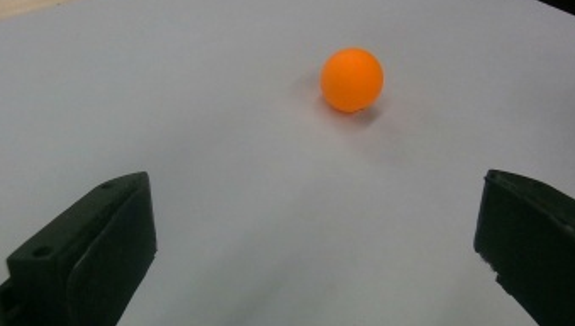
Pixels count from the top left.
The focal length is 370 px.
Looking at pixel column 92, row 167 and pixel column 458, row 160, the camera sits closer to pixel column 92, row 167.
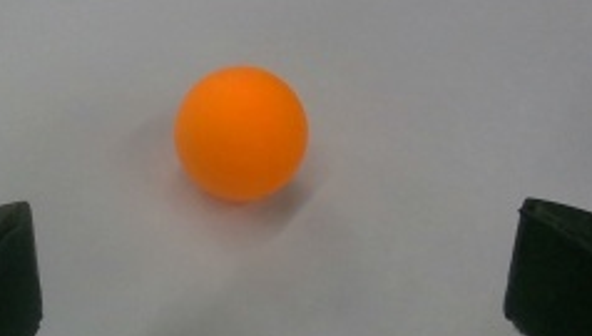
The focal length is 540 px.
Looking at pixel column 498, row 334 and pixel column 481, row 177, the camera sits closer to pixel column 498, row 334.
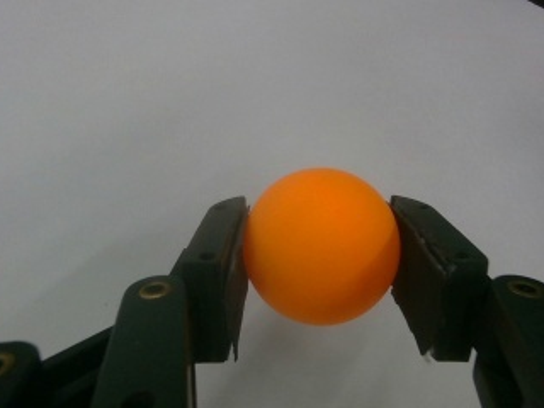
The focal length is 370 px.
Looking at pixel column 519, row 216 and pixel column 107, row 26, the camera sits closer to pixel column 519, row 216.
